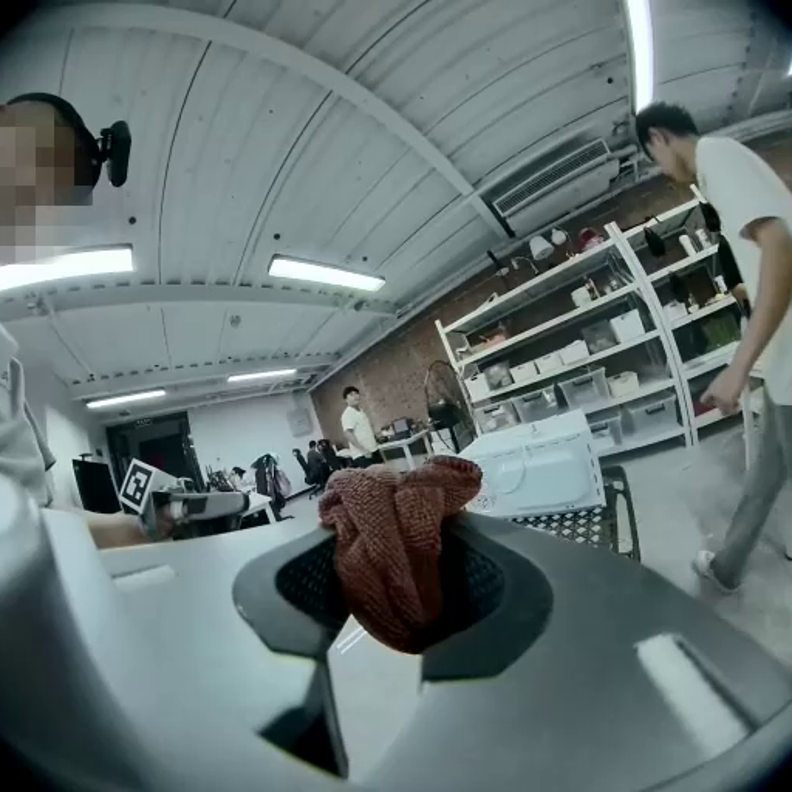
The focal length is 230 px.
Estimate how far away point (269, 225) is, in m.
1.47
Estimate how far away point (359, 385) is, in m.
4.53
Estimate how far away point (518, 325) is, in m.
2.48
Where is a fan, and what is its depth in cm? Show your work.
Pixel: (443, 413)
Opposite edges: (428, 413), (463, 400)
Size in the image = √((463 - 428)² + (413 - 400)²) = 37 px
Physical size ≈ 29.9 cm
Distance from the camera = focal length × physical size / size in the image = 230 × 29.9 / 37 = 185.9 cm
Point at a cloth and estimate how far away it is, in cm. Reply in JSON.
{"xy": [384, 515], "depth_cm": 8.0}
